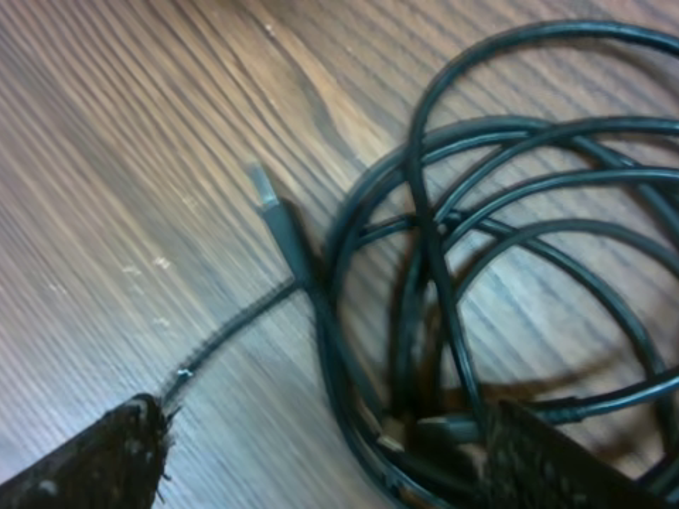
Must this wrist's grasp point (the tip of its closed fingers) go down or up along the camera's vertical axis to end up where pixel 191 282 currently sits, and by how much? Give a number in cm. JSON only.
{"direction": "up", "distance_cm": 2.5}

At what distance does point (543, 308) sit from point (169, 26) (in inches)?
6.23

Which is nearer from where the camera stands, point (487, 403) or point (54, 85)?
point (487, 403)

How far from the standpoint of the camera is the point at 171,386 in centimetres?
15.1

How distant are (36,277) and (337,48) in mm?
130

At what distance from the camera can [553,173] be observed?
0.481ft

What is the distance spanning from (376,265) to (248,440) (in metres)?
0.07

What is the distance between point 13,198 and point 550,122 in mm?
185

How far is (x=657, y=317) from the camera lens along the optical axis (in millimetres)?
142

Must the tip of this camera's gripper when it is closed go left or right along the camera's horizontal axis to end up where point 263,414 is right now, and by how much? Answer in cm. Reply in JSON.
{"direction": "left", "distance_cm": 2.3}

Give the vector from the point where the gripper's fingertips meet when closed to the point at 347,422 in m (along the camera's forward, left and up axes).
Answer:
(0.048, -0.004, -0.018)

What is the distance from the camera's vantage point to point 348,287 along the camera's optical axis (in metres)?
0.15

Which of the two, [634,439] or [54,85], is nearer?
[634,439]

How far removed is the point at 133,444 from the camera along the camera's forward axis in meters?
0.08

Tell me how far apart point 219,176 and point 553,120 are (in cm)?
11.1

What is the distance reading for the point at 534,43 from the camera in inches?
5.89

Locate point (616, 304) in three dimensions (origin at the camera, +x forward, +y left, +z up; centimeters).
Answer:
(14.1, -8.5, -1.5)

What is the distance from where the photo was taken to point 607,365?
5.59 inches

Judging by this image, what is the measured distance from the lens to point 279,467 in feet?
0.48

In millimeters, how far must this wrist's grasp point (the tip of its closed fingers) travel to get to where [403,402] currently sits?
56

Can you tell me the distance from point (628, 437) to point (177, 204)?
16.1cm

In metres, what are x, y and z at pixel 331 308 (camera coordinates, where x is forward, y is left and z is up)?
(0.145, 0.002, -0.017)

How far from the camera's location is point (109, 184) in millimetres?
157

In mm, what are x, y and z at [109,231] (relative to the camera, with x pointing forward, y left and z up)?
(156, 79, 8)
